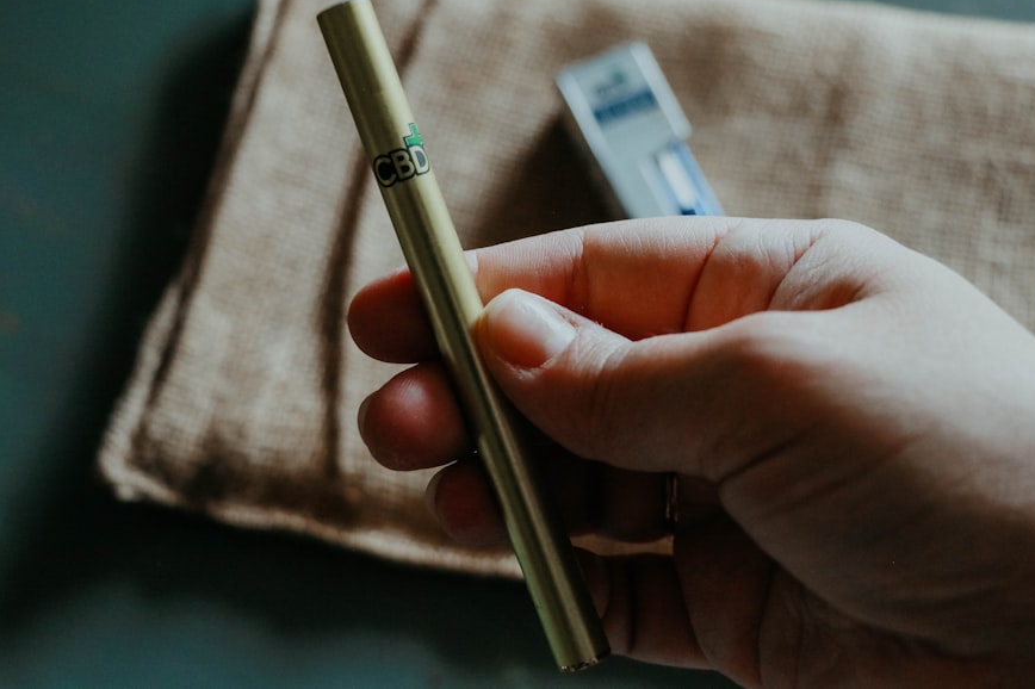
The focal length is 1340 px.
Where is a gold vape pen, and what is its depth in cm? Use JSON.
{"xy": [456, 328], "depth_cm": 21.5}
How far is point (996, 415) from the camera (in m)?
0.20
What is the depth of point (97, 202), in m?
0.29
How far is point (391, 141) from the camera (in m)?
0.21
